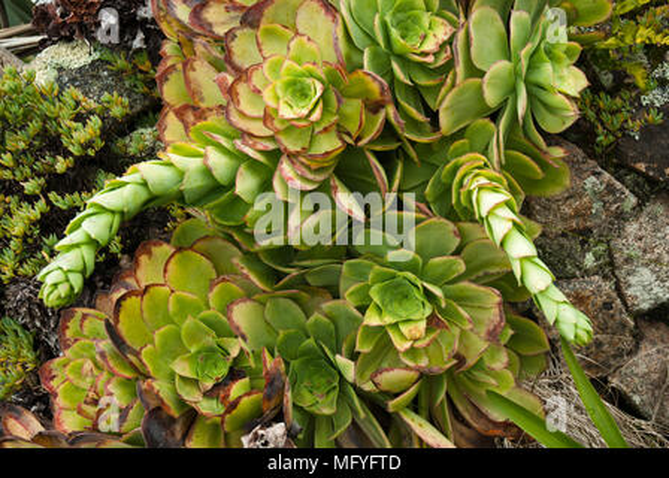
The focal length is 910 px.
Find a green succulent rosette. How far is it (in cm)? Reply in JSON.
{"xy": [441, 332], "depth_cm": 58.1}
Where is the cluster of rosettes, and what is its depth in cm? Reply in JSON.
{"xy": [296, 342], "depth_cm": 60.2}
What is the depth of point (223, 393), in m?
0.573
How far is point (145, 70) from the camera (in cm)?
74.9
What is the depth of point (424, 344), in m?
0.568
